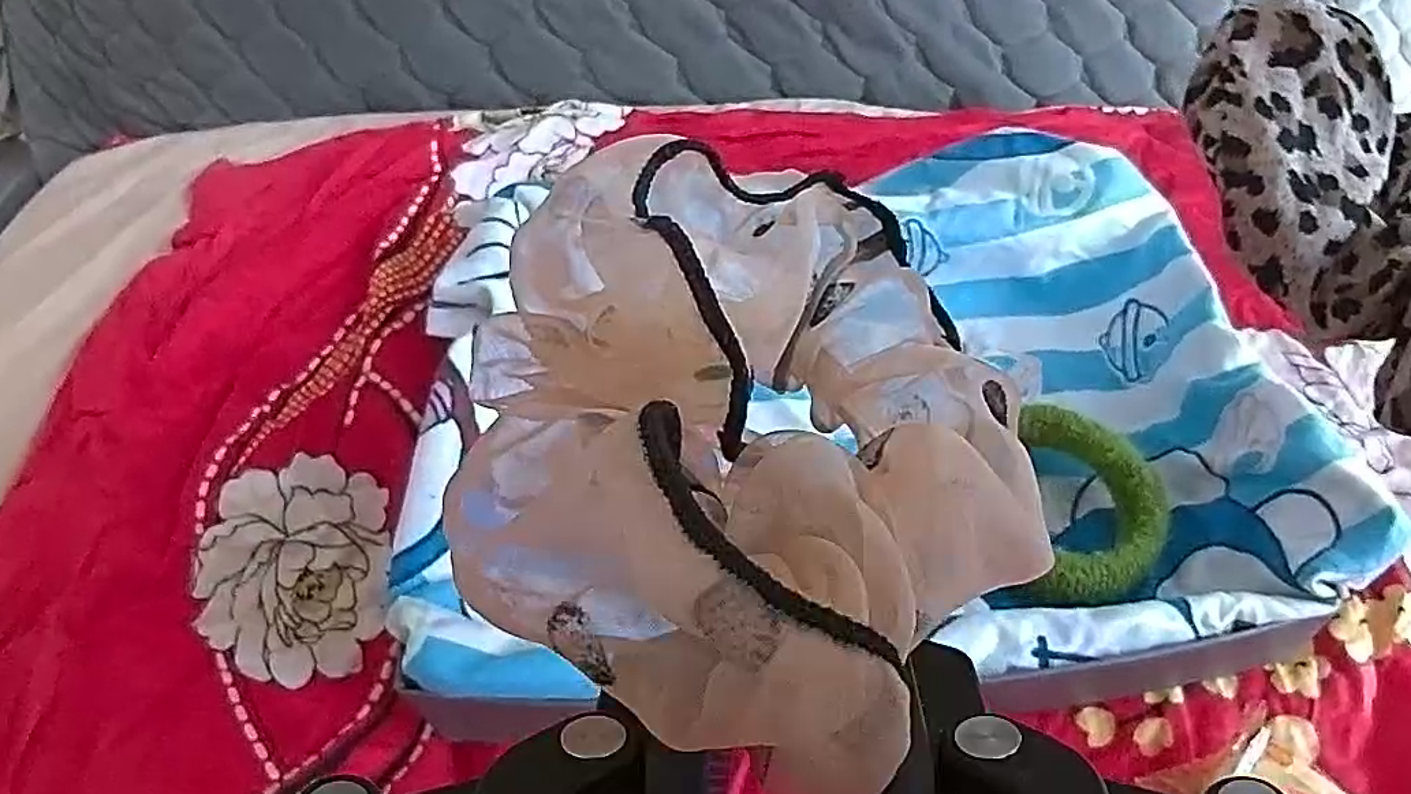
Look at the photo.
| the sheer peach scrunchie near (756, 586) width across | 2.6 in |
| the sheer peach scrunchie near (756, 586) compared to the blue-and-white striped cloth near (1059, 260), nearer | the sheer peach scrunchie |
| distance the blue-and-white striped cloth near (1059, 260) to the sheer peach scrunchie near (756, 586) | 12.6 in |
